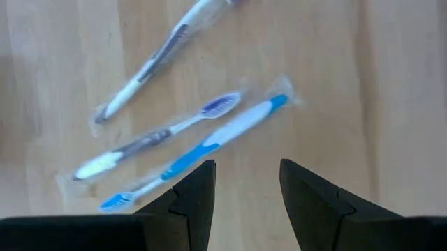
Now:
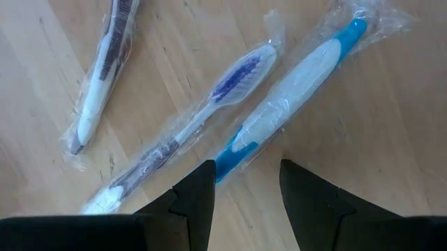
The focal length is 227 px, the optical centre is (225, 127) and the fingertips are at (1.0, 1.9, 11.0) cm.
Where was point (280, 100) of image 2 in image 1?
[236, 123]
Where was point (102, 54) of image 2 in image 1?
[145, 68]
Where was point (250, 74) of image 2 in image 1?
[224, 104]
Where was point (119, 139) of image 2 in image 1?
[131, 121]
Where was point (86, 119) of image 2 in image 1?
[118, 102]
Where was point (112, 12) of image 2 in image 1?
[161, 48]
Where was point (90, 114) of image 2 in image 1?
[121, 100]
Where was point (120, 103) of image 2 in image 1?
[140, 100]
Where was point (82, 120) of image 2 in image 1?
[114, 102]
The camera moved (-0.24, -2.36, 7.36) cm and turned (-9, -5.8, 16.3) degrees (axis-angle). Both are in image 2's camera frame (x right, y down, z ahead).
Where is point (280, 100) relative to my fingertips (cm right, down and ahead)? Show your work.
Match in image 1: (236, 123)
Lens distortion: small
Without the rotation = (236, 123) rotated by (9, 5.8, -16.3) degrees = (253, 81)
Disparity in x = 253 - 280 = -27 px
Pixels from centre = 253 - 225 = 28 px
Depth = (focal length · move right - pixels from centre · move ahead) / disparity = (227 · (-0.24) - 28 · 7.36) / (-27) = (-54.48 - 206.08) / (-27) = -260.56 / (-27) = 9.7 cm
Right of the camera = (x - centre x) · depth / focal length = (280 - 225) · 9.7 / 227 = 2.4 cm
Down from the camera = (y - centre y) · depth / focal length = (100 - 127) · 9.7 / 227 = -1.2 cm
From the fingertips = (right, down, depth) - fingertips = (2.4, -1.2, 9.7) - (1.0, 1.9, 11.0) = (1.4, -3.1, -1.3) cm
Would closing now pinch that exact spot? no
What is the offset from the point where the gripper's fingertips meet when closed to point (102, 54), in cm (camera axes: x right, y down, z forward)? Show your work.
Match in image 1: (145, 68)
Lens distortion: small
Without the rotation = (145, 68) rotated by (9, 5.8, -16.3) degrees = (148, 54)
Disparity in x = 148 - 102 = 46 px
Pixels from centre = 148 - 225 = -77 px
Depth = (focal length · move right - pixels from centre · move ahead) / disparity = (227 · (-0.24) - (-77) · 7.36) / 46 = (-54.48 - (-566.72)) / 46 = 512.24 / 46 = 11.1 cm
Right of the camera = (x - centre x) · depth / focal length = (102 - 225) · 11.1 / 227 = -6.0 cm
Down from the camera = (y - centre y) · depth / focal length = (54 - 127) · 11.1 / 227 = -3.6 cm
From the fingertips = (right, down, depth) - fingertips = (-6.0, -3.6, 11.1) - (1.0, 1.9, 11.0) = (-7.0, -5.5, 0.1) cm
Would closing now pinch that exact spot? no
